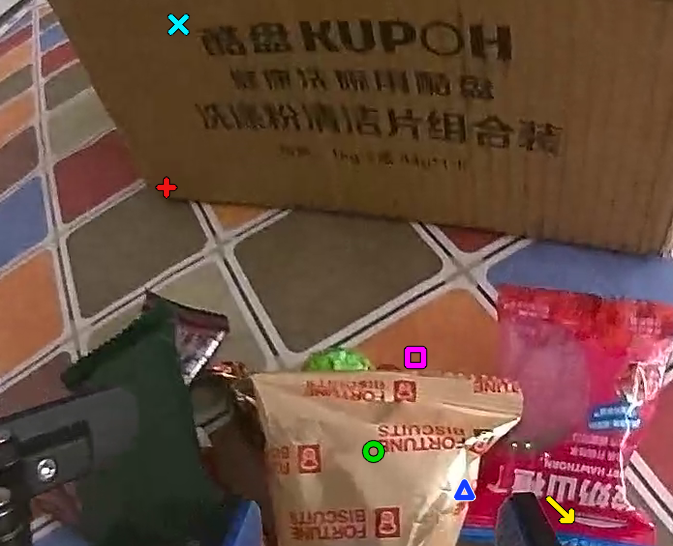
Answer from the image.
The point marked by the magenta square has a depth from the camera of twenty centimetres.
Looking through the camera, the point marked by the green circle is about thirteen centimetres away.
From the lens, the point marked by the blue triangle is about thirteen centimetres away.
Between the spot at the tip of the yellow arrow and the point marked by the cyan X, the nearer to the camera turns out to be the spot at the tip of the yellow arrow.
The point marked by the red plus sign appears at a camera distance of twenty-seven centimetres.
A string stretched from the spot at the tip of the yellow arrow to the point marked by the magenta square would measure eight centimetres.
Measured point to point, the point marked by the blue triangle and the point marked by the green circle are two centimetres apart.
